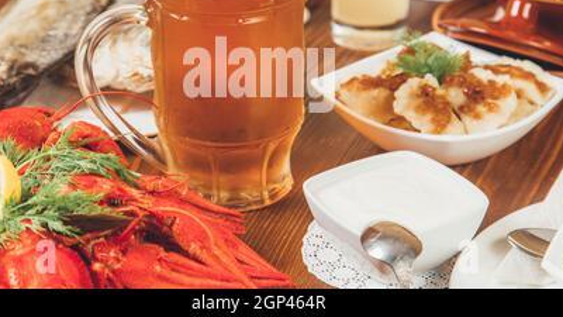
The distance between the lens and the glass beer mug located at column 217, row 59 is 0.790 m.
